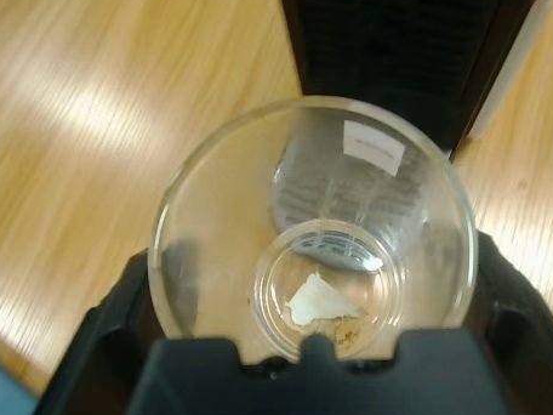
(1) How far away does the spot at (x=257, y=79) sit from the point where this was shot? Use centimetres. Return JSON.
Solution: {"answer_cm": 25.6}
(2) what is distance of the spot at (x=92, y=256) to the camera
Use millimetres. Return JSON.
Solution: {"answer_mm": 236}
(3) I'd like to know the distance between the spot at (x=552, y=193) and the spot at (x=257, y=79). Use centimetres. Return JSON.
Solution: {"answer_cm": 19.3}
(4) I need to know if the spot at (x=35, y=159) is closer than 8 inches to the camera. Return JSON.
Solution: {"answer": false}
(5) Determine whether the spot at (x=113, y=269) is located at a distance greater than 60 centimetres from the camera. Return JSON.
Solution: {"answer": false}
